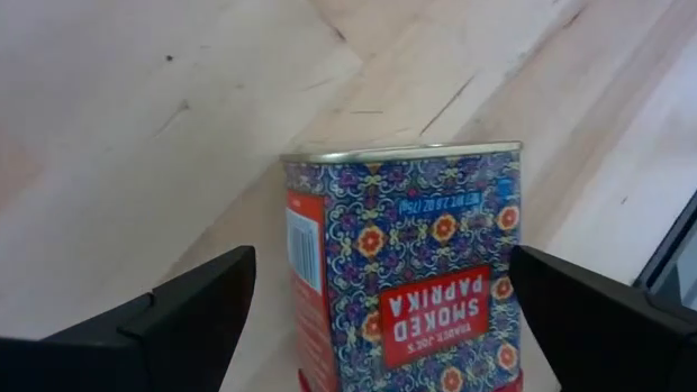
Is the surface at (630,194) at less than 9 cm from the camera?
No.
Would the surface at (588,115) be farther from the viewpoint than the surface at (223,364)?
Yes.
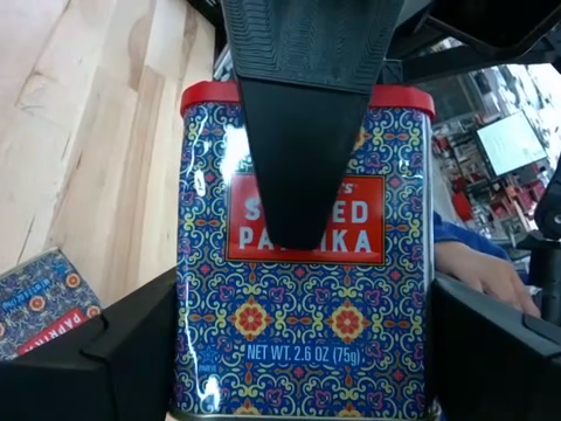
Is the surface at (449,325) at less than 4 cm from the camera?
No.
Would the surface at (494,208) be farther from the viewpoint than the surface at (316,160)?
Yes.
